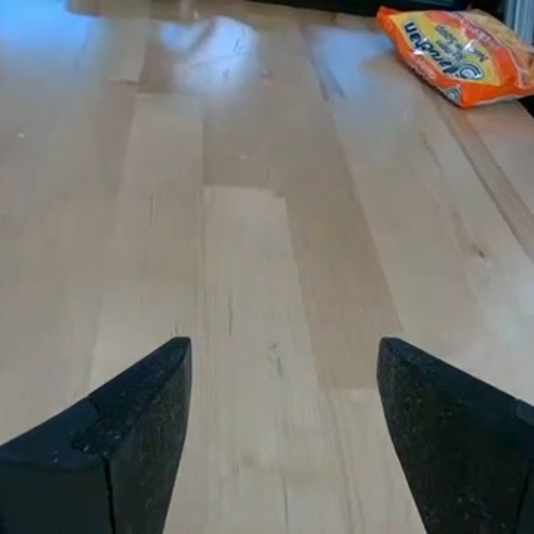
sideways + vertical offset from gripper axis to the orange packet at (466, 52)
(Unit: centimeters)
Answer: right 18.7, up 9.3
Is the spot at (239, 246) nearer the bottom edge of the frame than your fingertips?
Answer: no
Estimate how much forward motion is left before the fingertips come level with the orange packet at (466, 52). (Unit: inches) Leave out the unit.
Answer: 14.2
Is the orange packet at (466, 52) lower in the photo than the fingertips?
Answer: no
